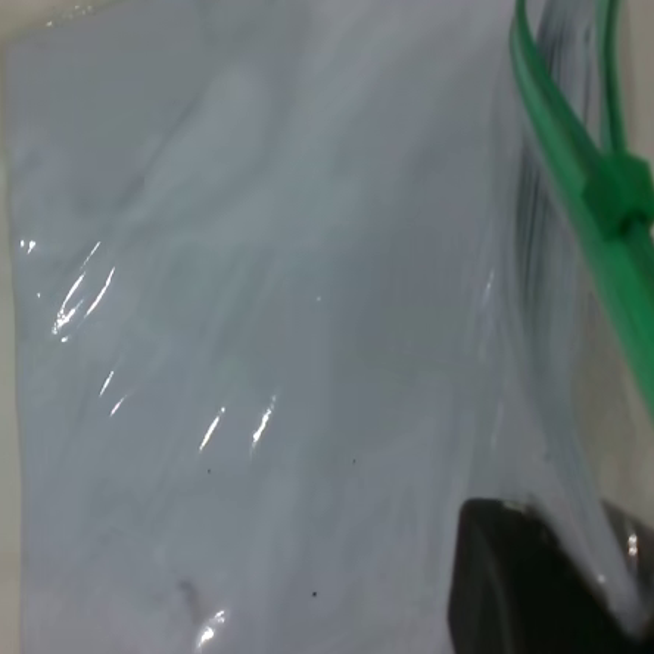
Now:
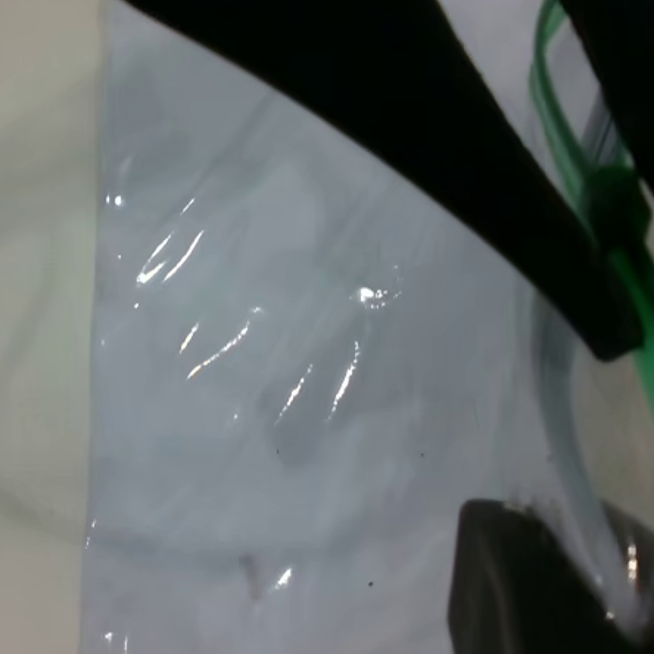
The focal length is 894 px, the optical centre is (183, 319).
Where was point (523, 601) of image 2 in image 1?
on the gripper
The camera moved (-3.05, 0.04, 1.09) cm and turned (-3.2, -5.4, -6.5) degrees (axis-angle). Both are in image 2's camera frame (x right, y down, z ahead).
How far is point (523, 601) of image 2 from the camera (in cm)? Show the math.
Match in image 1: it moves with the camera, so can't triangulate
Depth by eye ≈ 9.8 cm
